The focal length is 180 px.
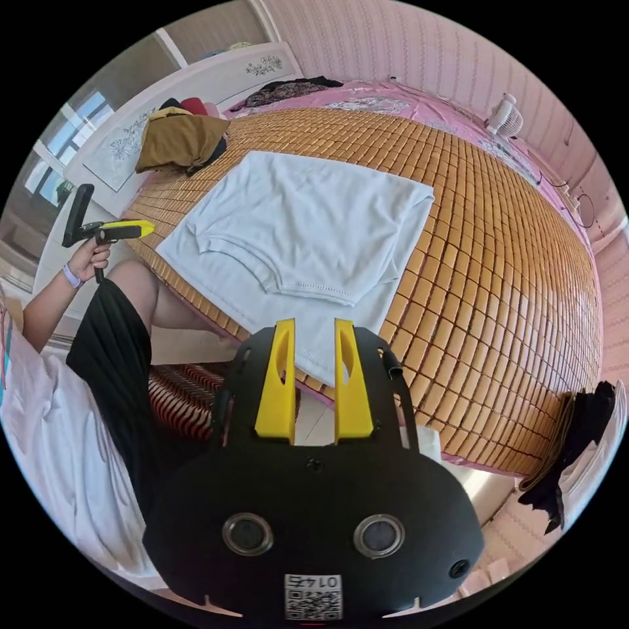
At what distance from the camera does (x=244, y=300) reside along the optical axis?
0.24m

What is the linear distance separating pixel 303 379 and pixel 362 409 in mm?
155

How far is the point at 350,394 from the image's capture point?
0.07 meters

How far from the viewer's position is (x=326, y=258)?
23.2 cm

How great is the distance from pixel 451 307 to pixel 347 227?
0.18 m

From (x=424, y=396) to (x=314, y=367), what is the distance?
134 millimetres

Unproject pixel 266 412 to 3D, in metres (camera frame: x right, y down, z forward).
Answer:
(-0.017, 0.035, 0.064)

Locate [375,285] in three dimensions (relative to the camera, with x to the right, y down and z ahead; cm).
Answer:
(7.6, -4.4, 21.3)

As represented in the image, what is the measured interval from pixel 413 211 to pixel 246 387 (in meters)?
0.30

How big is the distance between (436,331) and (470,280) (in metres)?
0.10

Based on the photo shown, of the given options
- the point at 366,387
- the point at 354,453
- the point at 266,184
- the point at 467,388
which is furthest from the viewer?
the point at 266,184

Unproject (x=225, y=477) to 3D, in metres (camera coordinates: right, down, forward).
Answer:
(-0.026, 0.046, 0.039)

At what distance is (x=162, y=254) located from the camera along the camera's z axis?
11.80 inches

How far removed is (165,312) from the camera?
0.39m

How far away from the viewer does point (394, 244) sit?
21.6cm

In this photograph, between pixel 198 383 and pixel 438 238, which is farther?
pixel 198 383

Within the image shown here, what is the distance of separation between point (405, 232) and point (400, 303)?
10.2 centimetres

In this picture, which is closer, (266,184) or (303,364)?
(303,364)

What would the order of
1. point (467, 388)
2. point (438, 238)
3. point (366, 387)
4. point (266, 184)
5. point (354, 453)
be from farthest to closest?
point (266, 184) → point (438, 238) → point (467, 388) → point (366, 387) → point (354, 453)

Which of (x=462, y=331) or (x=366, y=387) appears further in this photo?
(x=462, y=331)

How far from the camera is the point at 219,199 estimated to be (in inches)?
11.93

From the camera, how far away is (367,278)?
215 mm

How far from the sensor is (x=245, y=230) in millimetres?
269
